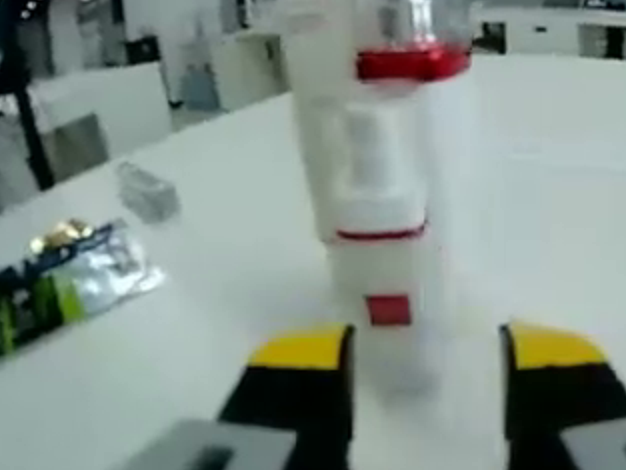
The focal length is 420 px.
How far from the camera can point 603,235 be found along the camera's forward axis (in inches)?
8.65

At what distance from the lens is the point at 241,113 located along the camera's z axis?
65.7 centimetres

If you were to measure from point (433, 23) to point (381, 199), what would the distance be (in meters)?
0.063

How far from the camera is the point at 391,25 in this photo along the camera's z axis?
129 millimetres

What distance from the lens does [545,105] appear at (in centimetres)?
46.4

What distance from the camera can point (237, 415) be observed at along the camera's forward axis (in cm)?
7.8

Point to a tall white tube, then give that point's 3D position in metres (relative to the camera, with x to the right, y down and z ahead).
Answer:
(319, 27), at (0.000, -0.079, 0.148)

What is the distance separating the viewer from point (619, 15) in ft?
5.963

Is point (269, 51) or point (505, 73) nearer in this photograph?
point (505, 73)

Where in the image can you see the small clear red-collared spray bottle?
(385, 269)

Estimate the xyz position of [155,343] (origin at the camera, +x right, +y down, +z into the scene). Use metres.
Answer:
(-0.092, 0.064, 0.223)

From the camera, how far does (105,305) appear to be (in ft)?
0.840

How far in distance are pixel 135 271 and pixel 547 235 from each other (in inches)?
11.22

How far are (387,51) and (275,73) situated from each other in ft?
12.966

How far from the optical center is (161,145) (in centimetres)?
57.3

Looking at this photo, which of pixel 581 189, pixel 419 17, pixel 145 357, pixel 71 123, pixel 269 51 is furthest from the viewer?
pixel 269 51

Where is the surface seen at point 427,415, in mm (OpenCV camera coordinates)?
(41, 76, 157)

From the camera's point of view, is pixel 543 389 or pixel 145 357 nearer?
pixel 543 389
